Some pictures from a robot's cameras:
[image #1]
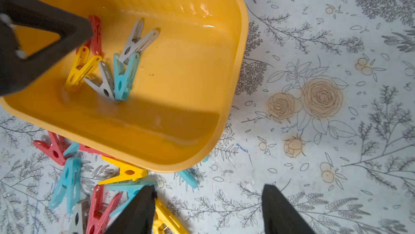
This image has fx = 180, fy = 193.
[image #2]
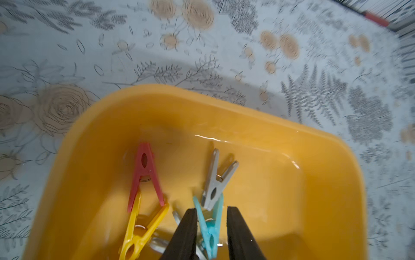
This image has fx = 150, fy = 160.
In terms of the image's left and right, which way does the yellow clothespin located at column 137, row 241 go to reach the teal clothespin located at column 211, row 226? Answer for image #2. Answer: Right.
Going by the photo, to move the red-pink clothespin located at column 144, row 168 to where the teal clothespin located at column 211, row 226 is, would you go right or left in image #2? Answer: Right.
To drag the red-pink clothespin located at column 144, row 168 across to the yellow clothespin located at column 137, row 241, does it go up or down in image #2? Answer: Down.
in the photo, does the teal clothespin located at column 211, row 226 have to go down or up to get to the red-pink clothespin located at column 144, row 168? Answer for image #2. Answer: Up.
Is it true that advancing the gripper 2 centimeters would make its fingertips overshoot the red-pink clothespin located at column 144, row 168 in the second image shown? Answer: No.
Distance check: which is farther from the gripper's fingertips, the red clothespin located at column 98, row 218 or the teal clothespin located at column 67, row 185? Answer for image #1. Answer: The teal clothespin.
